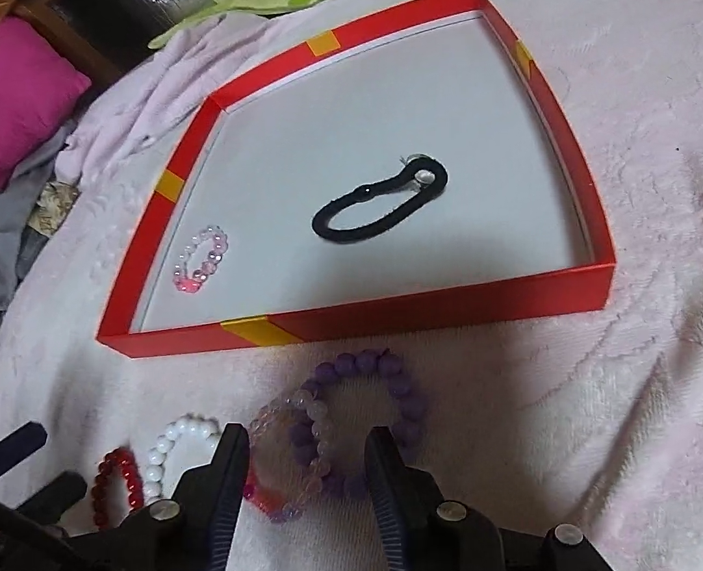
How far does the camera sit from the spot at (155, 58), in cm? 51.4 centimeters from the camera.
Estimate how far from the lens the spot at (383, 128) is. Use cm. About 22.4 centimeters.
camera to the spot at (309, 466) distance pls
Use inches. Looks like 5.6 inches.
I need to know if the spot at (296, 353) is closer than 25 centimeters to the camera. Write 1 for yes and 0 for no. 1
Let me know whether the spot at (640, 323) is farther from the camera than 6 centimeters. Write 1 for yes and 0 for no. 1
